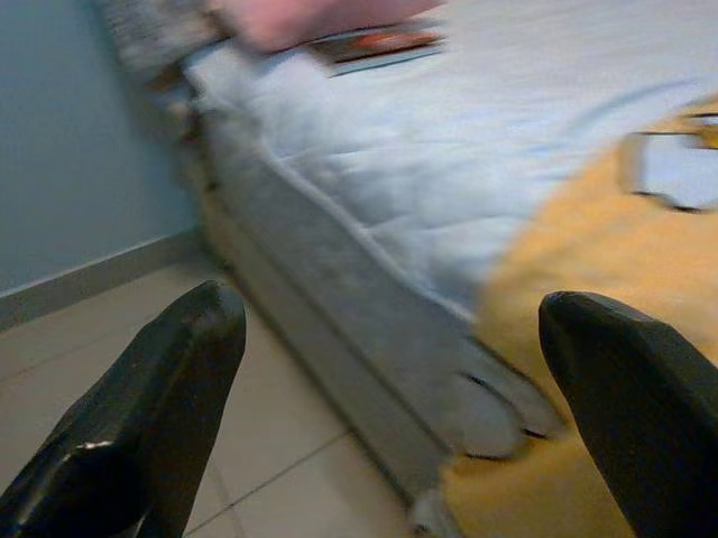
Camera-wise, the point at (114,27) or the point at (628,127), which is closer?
The point at (628,127).
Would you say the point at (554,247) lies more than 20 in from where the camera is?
no
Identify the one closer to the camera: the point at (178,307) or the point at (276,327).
The point at (178,307) is closest.
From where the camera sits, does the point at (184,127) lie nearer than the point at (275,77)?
no
